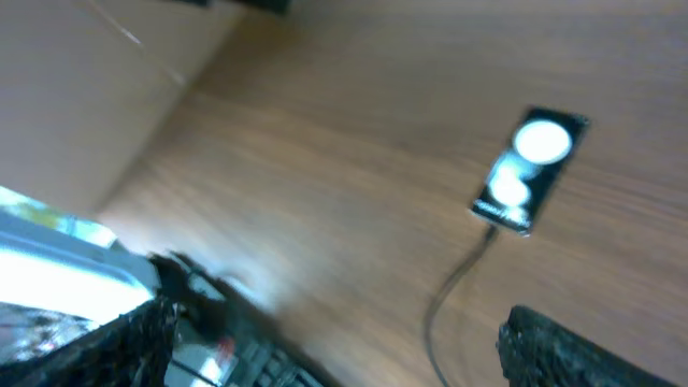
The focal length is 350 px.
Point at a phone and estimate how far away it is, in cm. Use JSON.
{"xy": [548, 133], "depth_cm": 42.6}
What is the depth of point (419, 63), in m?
0.579
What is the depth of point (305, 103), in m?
0.664
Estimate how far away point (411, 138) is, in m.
0.517
